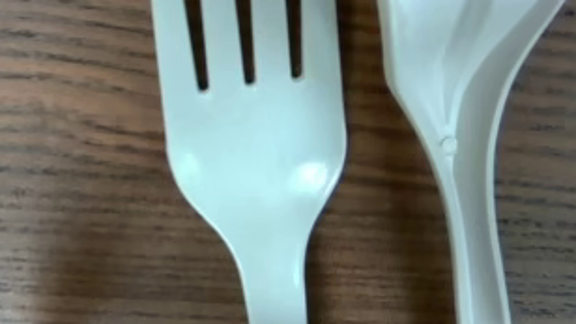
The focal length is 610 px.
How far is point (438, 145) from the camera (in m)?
0.09
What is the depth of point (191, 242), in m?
0.10
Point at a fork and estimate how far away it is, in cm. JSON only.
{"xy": [253, 133], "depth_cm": 9.1}
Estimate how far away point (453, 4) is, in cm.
7.2
